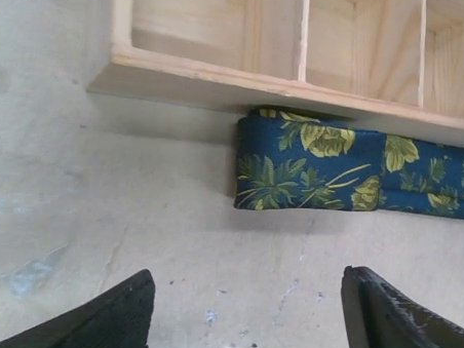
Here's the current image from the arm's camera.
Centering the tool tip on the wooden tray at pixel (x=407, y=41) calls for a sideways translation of 7.7 centimetres to the right.
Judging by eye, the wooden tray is 23.7 centimetres from the camera.
